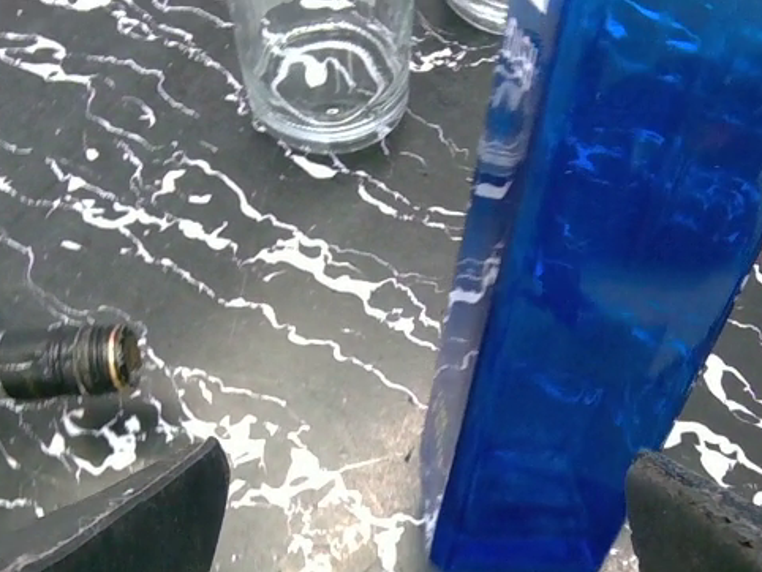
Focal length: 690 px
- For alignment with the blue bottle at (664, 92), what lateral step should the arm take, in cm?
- right by 4.7 centimeters
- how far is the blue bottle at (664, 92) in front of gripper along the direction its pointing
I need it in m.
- about 0.044 meters
